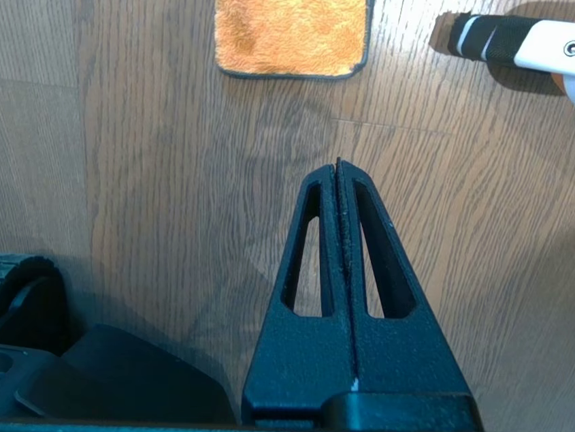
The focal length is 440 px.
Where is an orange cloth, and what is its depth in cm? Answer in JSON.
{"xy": [290, 17], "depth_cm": 39.3}
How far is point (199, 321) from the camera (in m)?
0.53
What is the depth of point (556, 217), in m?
0.46
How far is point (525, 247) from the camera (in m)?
0.47
